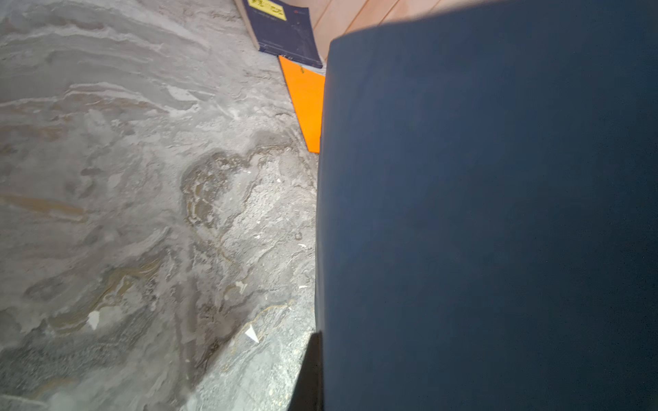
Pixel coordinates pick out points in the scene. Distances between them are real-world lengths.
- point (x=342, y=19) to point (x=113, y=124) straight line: 57.3 centimeters
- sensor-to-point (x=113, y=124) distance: 23.8 centimeters
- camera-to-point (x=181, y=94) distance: 29.9 centimeters
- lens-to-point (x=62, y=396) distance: 15.6 centimeters
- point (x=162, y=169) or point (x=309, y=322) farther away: point (x=309, y=322)
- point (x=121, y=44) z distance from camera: 27.5 centimeters
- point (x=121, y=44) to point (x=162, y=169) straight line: 16.1 centimeters
